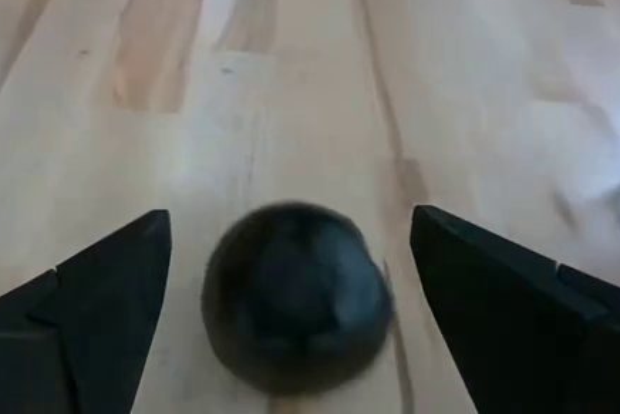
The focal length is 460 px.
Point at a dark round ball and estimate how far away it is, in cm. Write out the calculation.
Position in the image: (296, 302)
Opposite edges: (249, 215), (333, 385)
Apparent size = √((333 - 249)² + (385 - 215)²) = 190 px
True size ≈ 5.1 cm
Depth = focal length · true size / apparent size = 460 · 5.1 / 190 = 12.3 cm
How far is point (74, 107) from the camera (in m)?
0.214
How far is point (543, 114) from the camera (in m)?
0.236
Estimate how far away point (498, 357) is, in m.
0.076
